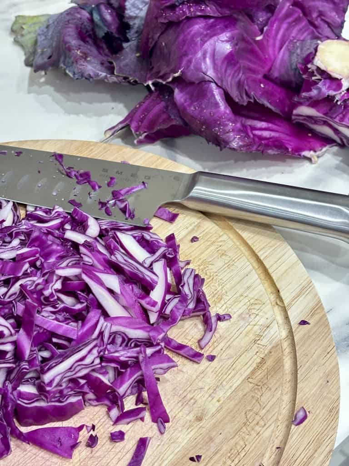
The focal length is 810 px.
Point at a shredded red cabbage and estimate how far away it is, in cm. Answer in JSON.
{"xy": [77, 173], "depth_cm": 55.9}
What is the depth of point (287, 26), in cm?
63.8
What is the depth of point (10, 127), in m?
0.668
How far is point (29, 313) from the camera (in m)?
0.474
